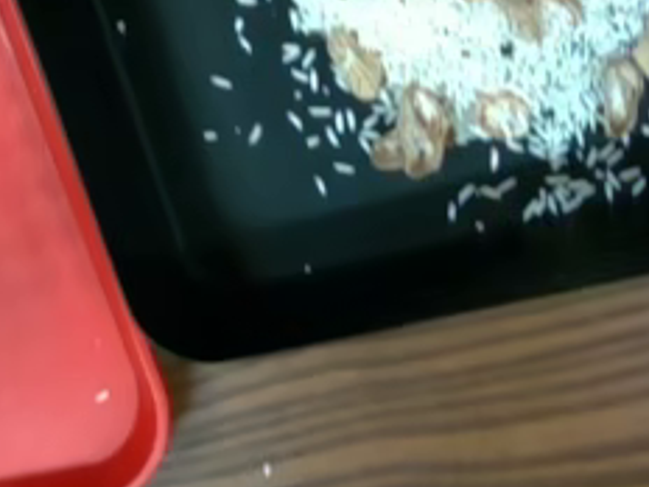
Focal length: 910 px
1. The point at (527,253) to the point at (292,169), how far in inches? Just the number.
3.1
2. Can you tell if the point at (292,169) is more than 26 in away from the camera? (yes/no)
no
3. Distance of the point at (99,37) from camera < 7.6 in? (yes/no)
no
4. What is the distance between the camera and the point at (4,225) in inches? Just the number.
12.5
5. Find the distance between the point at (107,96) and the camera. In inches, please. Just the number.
11.4
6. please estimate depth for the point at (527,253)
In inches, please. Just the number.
11.8
